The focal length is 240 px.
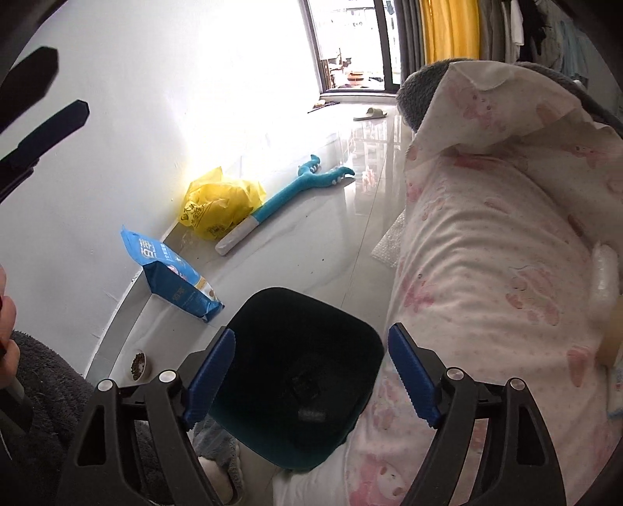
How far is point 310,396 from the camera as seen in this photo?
47.8 centimetres

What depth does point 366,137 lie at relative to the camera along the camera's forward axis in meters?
1.21

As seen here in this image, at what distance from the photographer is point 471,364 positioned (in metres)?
0.11

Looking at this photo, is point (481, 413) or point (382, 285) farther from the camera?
point (382, 285)

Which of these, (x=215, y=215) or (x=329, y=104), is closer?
(x=215, y=215)

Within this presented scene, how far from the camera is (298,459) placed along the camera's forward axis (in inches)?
8.42

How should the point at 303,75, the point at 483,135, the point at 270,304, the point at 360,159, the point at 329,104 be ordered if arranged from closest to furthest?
the point at 483,135
the point at 270,304
the point at 360,159
the point at 303,75
the point at 329,104

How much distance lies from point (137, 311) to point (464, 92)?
1070mm

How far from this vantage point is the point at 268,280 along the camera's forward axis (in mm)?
731

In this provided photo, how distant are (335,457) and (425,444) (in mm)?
133

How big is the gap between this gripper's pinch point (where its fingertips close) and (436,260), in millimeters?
133

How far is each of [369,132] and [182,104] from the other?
104.0 cm

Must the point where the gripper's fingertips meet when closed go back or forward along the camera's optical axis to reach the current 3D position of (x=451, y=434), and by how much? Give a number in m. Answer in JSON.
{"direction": "back", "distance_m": 0.085}

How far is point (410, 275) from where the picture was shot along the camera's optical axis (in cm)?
23.5

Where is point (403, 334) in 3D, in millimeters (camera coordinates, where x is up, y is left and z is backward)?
(-33, -42, -100)

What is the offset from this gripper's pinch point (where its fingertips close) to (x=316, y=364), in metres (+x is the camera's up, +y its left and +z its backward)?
(-0.203, -0.013, -0.398)

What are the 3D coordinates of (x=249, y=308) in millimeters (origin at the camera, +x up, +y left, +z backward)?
(-70, 93, -353)

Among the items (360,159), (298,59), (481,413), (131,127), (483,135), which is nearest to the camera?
(481,413)

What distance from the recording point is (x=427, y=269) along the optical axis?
0.659 feet

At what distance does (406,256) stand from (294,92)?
1.72 meters

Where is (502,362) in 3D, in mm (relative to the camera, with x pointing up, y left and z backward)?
(-59, -113, -98)

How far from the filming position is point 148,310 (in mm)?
744

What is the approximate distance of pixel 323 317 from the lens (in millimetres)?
332

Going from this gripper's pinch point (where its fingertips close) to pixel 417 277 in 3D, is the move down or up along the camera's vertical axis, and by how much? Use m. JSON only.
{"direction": "up", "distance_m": 0.022}

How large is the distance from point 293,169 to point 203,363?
1.14 m

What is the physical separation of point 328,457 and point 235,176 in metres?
1.21

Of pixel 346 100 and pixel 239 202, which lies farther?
pixel 346 100
